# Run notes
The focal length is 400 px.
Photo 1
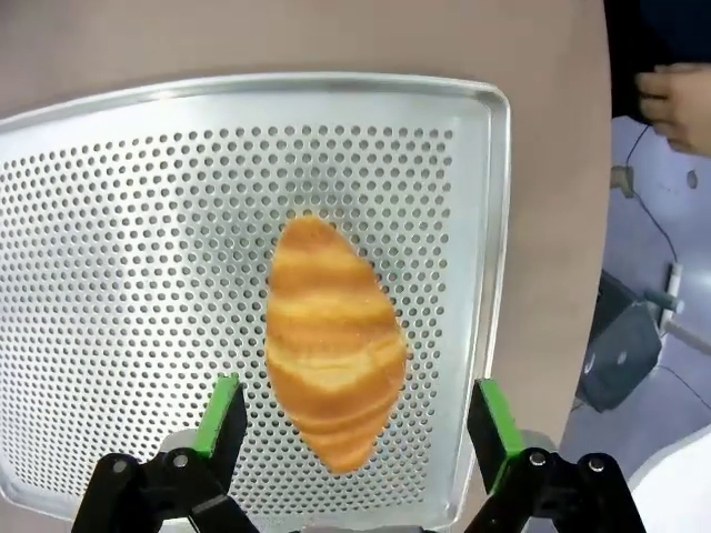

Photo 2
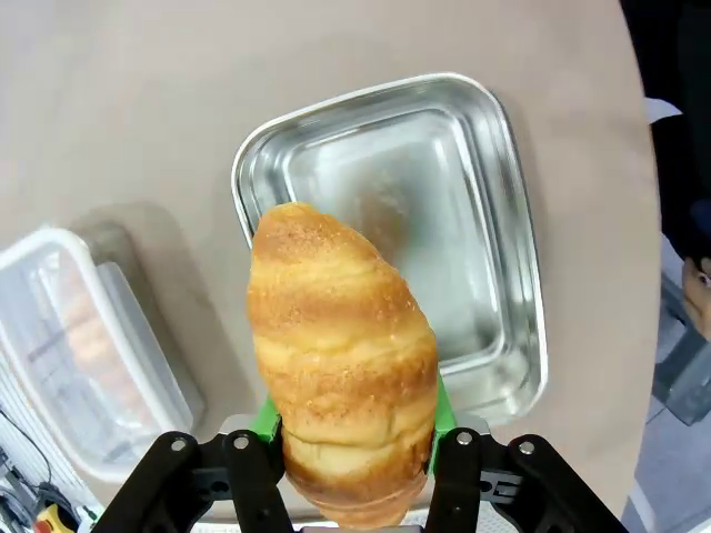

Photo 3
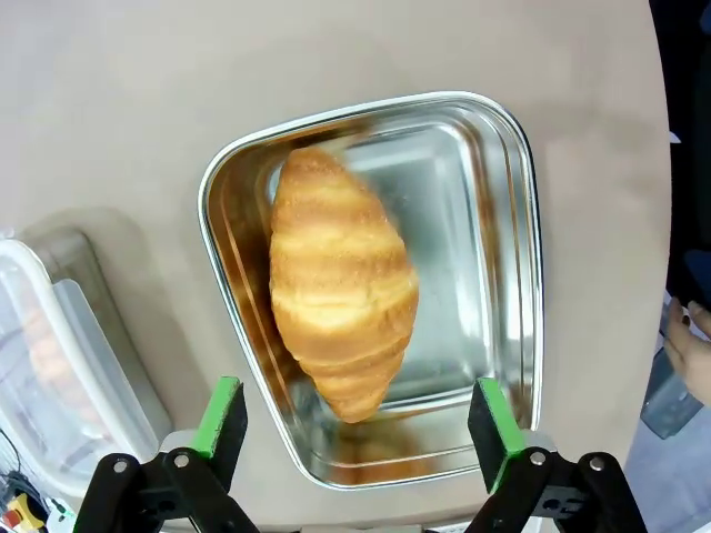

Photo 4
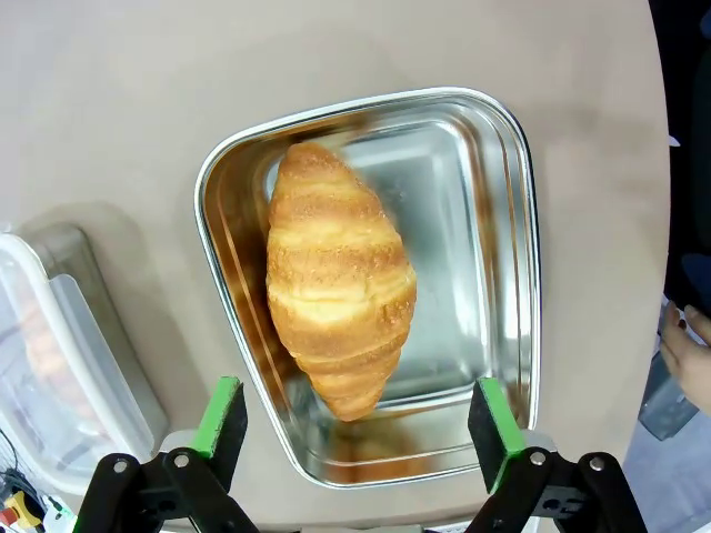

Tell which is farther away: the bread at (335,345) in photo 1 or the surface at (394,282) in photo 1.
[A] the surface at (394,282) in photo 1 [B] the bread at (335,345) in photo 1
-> A
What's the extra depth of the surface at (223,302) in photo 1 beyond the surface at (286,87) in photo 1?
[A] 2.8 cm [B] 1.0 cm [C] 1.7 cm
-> A
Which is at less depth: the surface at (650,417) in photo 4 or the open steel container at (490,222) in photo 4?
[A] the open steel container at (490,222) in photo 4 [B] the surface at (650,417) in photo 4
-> A
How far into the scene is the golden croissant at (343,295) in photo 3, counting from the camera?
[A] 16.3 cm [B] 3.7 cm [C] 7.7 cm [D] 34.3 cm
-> A
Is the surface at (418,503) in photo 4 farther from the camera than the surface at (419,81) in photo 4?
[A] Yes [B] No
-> A
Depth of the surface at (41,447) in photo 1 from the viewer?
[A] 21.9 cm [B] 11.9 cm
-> A
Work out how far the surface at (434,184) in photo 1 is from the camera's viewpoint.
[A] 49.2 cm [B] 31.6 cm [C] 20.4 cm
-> C
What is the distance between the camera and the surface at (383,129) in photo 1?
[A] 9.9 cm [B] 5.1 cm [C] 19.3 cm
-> C
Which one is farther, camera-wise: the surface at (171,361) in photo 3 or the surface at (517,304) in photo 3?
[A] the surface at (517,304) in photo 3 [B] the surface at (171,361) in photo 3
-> B
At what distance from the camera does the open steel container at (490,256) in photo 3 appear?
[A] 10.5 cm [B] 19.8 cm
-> B
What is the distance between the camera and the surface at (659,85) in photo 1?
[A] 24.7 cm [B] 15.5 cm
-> A
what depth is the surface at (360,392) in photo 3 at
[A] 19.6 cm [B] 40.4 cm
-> A
